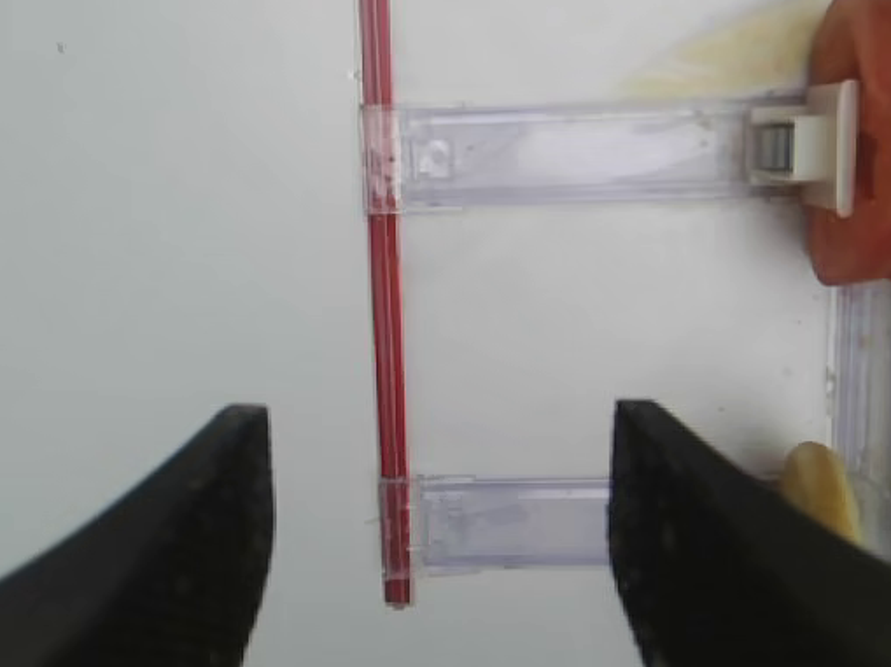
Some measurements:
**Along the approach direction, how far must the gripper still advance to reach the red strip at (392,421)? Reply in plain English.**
Along where the gripper points, the separation between its tips and the red strip at (392,421) is 17.9 centimeters.

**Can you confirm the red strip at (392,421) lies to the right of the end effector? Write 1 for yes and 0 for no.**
0

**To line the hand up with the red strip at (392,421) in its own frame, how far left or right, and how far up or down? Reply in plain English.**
Aligning the claw with the red strip at (392,421) in the gripper's frame takes 1.6 centimeters left and 10.4 centimeters down.

